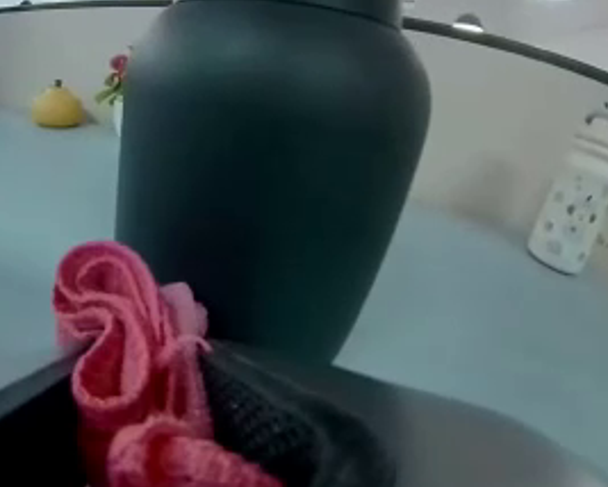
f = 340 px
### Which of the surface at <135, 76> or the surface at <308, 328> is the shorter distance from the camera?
surface at <135, 76>

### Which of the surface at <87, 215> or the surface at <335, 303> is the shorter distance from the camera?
surface at <335, 303>

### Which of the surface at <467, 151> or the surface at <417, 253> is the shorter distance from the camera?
surface at <417, 253>

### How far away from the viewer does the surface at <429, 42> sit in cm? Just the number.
45.5

